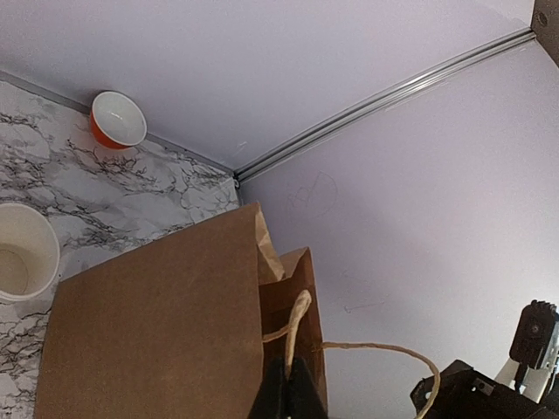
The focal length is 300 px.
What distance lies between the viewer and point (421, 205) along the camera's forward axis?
61.6cm

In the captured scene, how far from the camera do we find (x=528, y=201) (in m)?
0.49

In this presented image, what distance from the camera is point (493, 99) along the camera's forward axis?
1.822 ft

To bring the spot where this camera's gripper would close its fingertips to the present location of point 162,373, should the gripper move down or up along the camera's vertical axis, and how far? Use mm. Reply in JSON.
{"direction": "down", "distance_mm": 40}

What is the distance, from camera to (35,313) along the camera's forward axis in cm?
26.0

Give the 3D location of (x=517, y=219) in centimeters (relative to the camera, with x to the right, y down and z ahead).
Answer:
(49.8, 0.9, 49.8)

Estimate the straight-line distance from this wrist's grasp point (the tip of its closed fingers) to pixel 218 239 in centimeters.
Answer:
11.6

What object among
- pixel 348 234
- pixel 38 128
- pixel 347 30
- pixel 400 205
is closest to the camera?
pixel 38 128

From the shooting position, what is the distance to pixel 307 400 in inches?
2.59

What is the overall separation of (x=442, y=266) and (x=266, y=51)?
56.4cm

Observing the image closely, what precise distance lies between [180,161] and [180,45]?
0.28m

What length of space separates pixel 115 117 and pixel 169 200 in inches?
7.78

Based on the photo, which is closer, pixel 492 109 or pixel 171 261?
pixel 171 261

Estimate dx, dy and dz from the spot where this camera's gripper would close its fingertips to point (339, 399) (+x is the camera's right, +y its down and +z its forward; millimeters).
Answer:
(132, 396, 524)

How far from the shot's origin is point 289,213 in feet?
2.57

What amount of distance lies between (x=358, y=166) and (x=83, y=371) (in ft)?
2.23

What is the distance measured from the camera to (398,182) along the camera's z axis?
65.2cm

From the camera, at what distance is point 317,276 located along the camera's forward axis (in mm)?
710

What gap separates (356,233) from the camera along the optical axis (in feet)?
2.24

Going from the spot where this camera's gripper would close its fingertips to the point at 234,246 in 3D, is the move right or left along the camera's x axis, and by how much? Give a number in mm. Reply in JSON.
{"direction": "left", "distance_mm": 33}

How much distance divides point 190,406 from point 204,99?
1.837 ft

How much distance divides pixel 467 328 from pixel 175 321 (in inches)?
23.72

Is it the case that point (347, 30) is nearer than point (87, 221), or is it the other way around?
point (87, 221)

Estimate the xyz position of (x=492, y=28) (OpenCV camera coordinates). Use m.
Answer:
(0.511, -0.461, 0.501)

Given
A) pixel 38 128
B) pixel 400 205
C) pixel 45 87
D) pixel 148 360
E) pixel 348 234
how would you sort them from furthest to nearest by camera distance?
pixel 348 234 > pixel 400 205 > pixel 45 87 > pixel 38 128 > pixel 148 360

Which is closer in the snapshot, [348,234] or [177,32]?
[177,32]

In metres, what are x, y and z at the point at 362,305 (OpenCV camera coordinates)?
(0.179, 0.207, 0.643)
